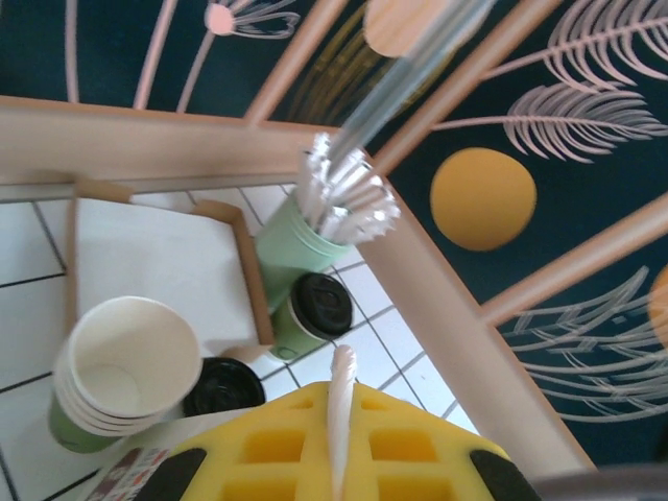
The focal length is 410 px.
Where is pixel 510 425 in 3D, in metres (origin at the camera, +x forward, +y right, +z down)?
(0.746, 0.326, 0.314)

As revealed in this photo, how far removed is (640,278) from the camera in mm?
596

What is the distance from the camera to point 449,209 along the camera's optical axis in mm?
753

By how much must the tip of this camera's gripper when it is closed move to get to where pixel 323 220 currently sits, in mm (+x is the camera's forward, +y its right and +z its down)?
(383, -12, -71)

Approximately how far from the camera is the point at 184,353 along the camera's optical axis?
320mm

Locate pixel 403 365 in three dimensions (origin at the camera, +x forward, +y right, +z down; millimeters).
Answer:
(697, 121, 191)

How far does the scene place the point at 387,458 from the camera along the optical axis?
0.072 m

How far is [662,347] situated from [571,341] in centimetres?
11.6

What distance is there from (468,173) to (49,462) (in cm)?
68.5

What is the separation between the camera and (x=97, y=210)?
18.45 inches

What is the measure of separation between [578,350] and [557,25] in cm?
50.1

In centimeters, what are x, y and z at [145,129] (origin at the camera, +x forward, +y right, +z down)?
(52.1, -23.7, -15.6)

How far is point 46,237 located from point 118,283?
100 millimetres

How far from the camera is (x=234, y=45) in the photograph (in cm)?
48.9

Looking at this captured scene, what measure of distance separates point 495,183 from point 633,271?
241mm

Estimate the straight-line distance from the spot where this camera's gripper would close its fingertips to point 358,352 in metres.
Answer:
0.569

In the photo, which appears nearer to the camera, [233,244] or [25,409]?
[25,409]

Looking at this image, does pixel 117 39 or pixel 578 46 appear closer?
pixel 117 39

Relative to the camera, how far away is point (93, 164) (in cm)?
51.8

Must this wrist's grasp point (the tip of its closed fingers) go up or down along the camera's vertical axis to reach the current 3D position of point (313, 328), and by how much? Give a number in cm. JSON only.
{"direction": "down", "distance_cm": 5.1}

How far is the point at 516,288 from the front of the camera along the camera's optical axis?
27.75 inches

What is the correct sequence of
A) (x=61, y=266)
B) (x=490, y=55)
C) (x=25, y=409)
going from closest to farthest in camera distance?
1. (x=25, y=409)
2. (x=61, y=266)
3. (x=490, y=55)

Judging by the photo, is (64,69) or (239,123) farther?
(239,123)

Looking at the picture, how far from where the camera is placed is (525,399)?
72.3 cm

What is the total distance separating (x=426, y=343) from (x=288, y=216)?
1.485 ft

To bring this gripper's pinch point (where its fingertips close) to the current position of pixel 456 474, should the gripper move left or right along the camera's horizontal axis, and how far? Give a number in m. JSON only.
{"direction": "right", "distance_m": 0.016}

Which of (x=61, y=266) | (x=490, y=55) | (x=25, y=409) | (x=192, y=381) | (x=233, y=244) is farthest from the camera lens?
(x=490, y=55)
